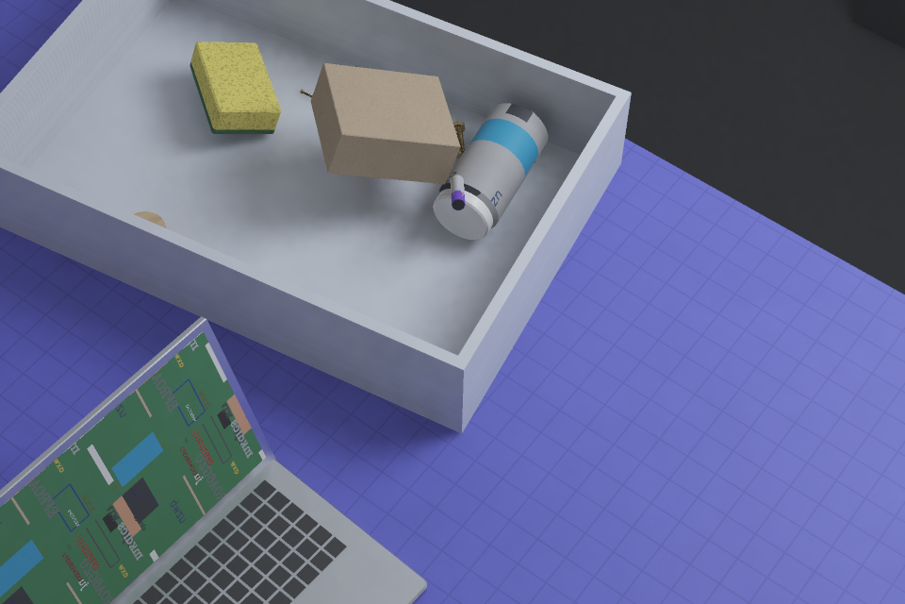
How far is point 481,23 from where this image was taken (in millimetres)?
3165

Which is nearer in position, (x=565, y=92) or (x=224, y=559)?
(x=224, y=559)

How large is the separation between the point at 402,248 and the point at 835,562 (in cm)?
56.8

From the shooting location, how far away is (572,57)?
3120mm

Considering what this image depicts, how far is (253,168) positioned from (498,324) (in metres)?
0.396

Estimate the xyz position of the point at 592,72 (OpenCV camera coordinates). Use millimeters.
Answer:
(250, -410, 3099)

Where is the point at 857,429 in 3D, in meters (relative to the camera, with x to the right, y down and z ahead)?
(0.414, 0.131, 1.772)

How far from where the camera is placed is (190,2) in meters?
2.101

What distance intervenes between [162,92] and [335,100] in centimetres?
29.3

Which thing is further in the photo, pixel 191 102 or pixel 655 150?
pixel 655 150

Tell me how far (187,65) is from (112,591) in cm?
68.8

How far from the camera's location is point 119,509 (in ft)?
5.264

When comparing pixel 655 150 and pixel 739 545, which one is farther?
pixel 655 150

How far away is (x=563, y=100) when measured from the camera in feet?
6.281

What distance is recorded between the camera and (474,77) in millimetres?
1958

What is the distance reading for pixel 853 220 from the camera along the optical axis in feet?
9.564

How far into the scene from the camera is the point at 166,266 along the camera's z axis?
179.3 centimetres
